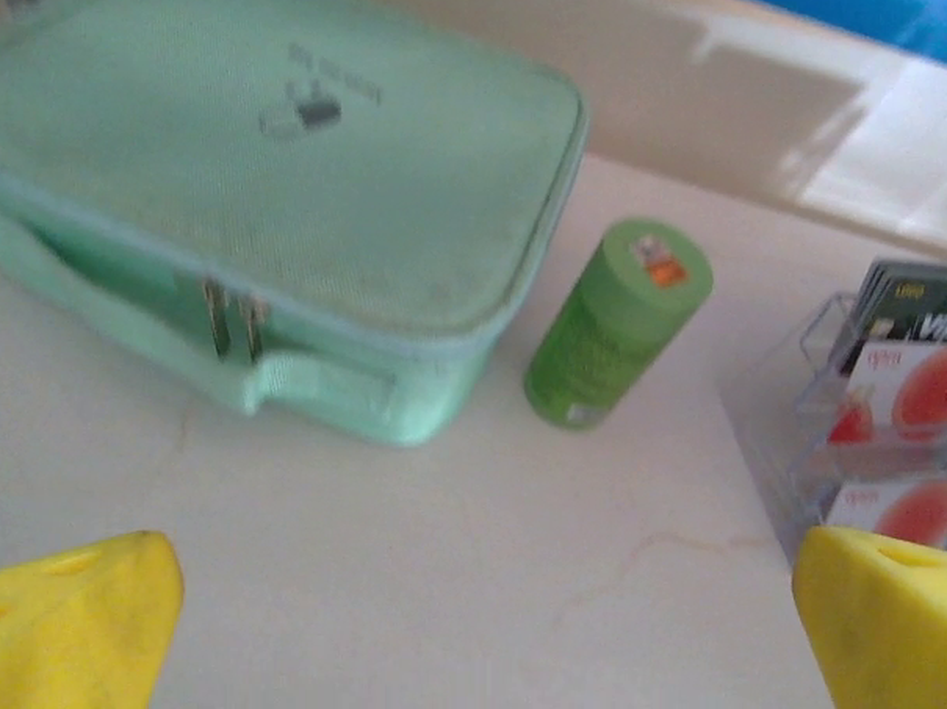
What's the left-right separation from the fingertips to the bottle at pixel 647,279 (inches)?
2.6 in right or so.
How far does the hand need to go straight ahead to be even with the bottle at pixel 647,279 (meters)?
Looks like 0.159 m.
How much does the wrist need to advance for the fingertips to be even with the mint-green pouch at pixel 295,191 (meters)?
Roughly 0.180 m ahead of the tips.
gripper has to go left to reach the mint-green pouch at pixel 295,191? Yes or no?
yes
